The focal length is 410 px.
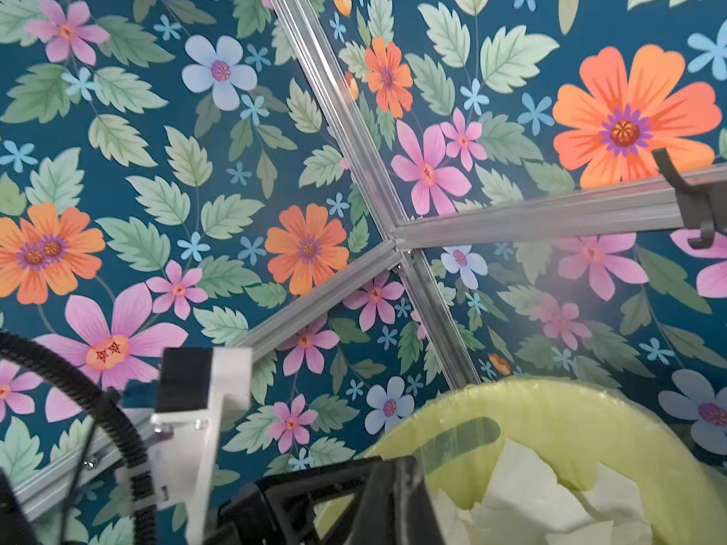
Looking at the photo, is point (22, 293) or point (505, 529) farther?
point (22, 293)

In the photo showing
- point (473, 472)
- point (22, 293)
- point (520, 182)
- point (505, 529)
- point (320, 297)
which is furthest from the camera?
point (320, 297)

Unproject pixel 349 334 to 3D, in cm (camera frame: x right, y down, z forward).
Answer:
(-1.8, 8.4, 60.3)

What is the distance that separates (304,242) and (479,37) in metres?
0.327

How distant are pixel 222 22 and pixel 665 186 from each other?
1.723 feet

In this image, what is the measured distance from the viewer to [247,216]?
21.08 inches

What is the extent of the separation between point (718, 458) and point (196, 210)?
0.607 m

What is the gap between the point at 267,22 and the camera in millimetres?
544

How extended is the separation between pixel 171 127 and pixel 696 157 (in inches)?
20.59

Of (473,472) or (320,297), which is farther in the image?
(320,297)

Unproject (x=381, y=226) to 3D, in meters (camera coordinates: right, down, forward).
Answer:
(0.030, -0.067, 0.605)

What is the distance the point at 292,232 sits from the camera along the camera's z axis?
22.21 inches

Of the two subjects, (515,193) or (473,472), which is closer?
(473,472)

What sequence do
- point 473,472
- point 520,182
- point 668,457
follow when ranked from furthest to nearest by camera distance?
point 520,182 → point 473,472 → point 668,457

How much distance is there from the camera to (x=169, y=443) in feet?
0.648

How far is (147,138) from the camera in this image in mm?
482

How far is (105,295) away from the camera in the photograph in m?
0.463

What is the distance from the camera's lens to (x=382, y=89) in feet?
1.636

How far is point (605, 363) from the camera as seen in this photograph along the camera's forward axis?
0.425 m

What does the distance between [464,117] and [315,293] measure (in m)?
0.277

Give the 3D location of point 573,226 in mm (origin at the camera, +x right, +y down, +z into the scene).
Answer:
(183, -38, 342)

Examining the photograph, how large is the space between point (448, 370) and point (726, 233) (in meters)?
0.437

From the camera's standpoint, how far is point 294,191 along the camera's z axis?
0.565 meters
